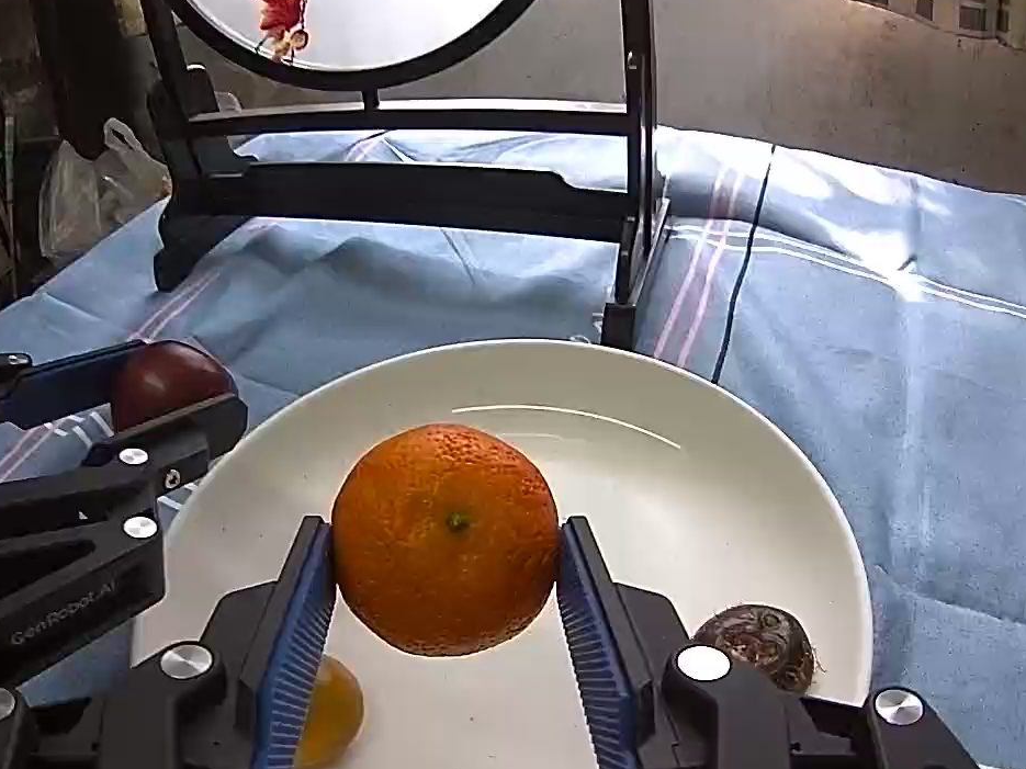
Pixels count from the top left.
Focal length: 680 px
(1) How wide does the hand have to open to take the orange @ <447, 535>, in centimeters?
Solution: 3.9
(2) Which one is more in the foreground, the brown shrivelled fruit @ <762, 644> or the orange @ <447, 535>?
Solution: orange
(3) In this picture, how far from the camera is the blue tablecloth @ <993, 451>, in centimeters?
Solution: 24.8
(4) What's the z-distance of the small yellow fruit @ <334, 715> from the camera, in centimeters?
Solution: 17.9
